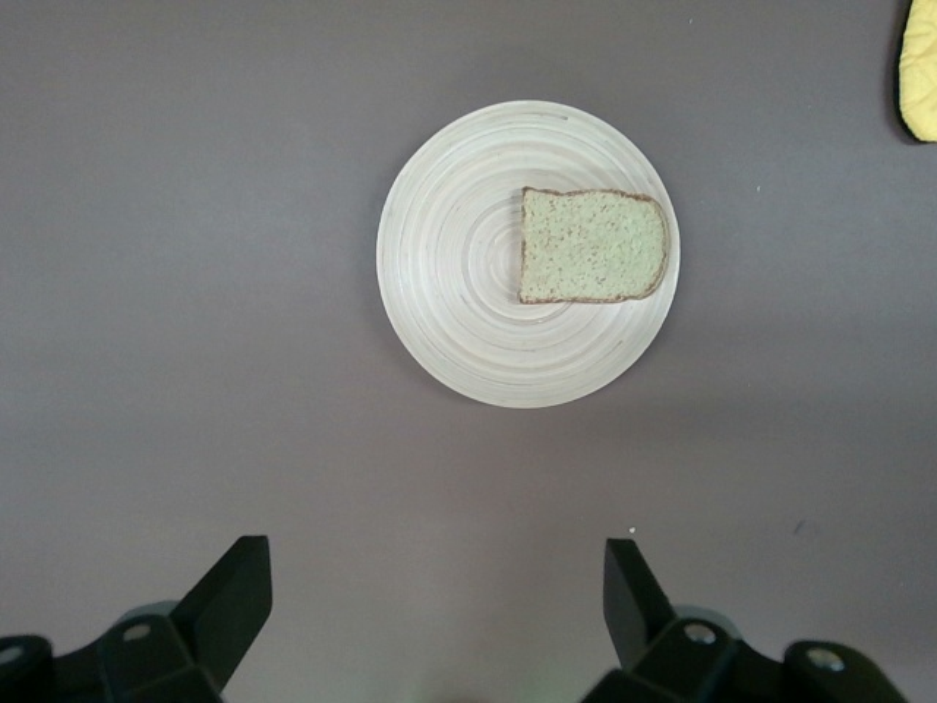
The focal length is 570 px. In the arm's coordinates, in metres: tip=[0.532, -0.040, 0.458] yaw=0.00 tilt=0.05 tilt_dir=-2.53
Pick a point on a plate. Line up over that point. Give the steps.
Plate: at (505, 352)
Where the gripper would land: (481, 367)
Error right in the image ≈ 0.025 m
Error up in the image ≈ 0.015 m
Image right, in the arm's axes = (cos(yaw), sin(yaw)) = (cos(0.00), sin(0.00)) = (1.000, 0.000)
Image up, in the arm's axes = (-sin(yaw), cos(yaw)) = (0.000, 1.000)
Move = error right × image right + error up × image up = 0.025 × (1.000, 0.000) + 0.015 × (0.000, 1.000) = (0.025, 0.015) m
Goal = tip + move = (0.532, -0.040) + (0.025, 0.015) = (0.557, -0.025) m
Length of the move = √(0.025² + 0.015²) = 0.029 m
Lined up before moving (within 0.02 m)? 0.029 ≥ 0.02, so no
